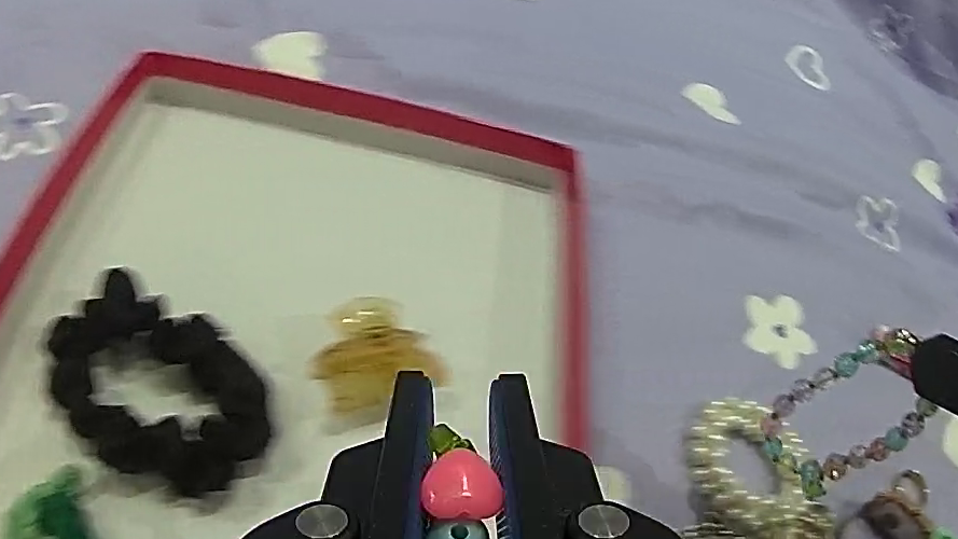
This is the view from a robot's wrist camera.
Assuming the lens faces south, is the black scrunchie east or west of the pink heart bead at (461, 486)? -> East.
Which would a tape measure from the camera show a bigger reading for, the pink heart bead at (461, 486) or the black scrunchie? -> The black scrunchie.
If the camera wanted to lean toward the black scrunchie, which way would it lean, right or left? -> Left.
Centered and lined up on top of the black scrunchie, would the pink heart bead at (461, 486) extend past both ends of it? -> No.
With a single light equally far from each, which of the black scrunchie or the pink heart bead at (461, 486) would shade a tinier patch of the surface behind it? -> The pink heart bead.
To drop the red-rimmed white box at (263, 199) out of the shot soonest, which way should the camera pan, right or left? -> Right.
